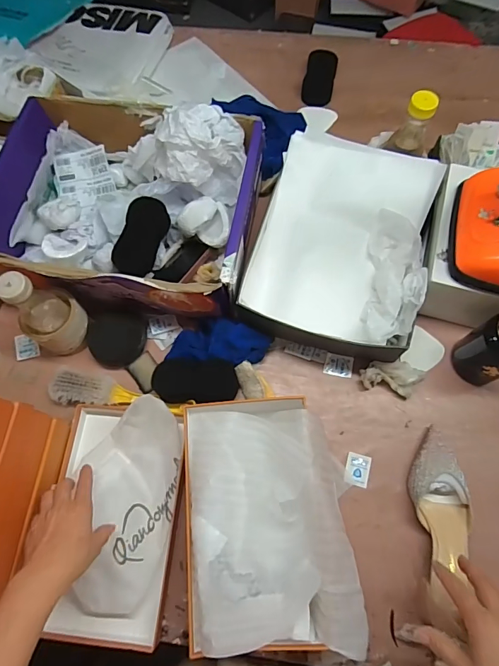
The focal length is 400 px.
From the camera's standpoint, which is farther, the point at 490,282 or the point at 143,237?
the point at 143,237

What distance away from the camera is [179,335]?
26.20 inches

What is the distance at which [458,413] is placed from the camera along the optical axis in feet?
2.091

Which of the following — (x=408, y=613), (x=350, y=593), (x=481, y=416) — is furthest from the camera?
(x=481, y=416)

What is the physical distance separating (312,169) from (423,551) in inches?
23.42

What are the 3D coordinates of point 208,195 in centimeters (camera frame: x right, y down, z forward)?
(-6.9, -22.8, 67.2)

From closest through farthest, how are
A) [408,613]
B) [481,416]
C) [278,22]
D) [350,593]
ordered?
[350,593]
[408,613]
[481,416]
[278,22]

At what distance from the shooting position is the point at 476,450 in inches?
24.59

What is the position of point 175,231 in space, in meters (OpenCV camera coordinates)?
(-0.127, -0.174, 0.693)

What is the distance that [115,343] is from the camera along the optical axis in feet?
2.183

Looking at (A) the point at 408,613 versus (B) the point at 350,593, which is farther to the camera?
(A) the point at 408,613

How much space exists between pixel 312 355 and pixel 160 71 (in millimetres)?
703

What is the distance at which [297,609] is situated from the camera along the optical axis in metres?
0.470

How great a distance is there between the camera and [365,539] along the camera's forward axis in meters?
0.569

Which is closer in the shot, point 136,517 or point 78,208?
point 136,517

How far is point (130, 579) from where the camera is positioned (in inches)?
20.79

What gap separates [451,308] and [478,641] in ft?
1.454

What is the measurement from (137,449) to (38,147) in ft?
1.678

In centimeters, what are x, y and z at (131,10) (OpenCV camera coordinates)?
(-26.8, -73.4, 92.1)

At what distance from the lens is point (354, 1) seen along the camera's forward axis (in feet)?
6.010

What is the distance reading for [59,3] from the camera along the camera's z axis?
97.1 cm

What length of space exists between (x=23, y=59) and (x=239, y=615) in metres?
1.002

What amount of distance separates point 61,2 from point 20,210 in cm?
67.1
